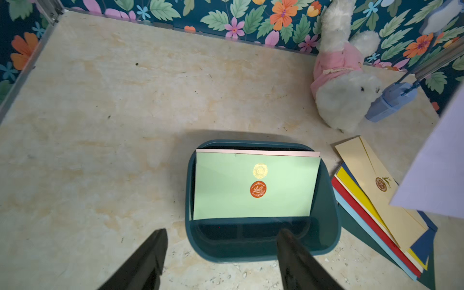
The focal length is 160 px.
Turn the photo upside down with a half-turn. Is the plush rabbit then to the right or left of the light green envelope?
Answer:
left
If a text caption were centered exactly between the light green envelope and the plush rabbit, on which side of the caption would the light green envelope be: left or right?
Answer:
left
